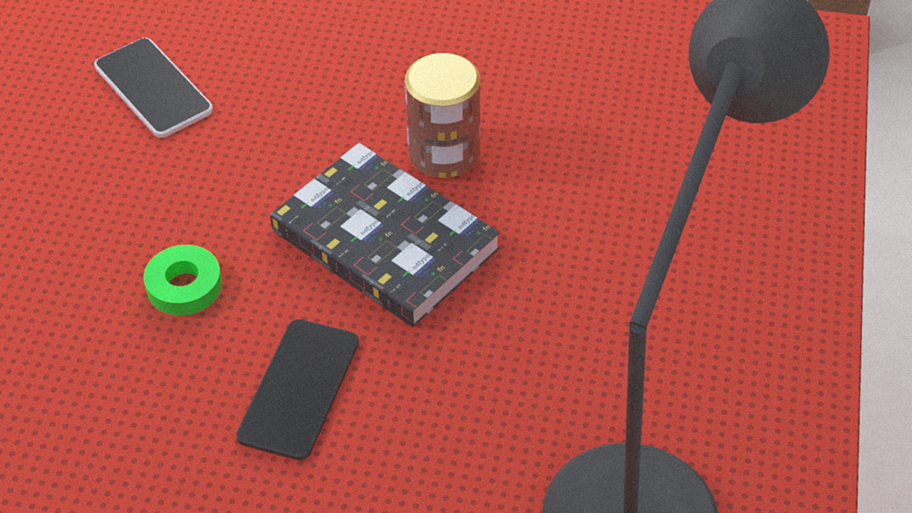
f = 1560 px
* **the book at (385,234) depth value:** 151 cm
* **viewer distance to the phone at (298,390):** 141 cm
* **the can at (443,115) depth (from camera):** 152 cm
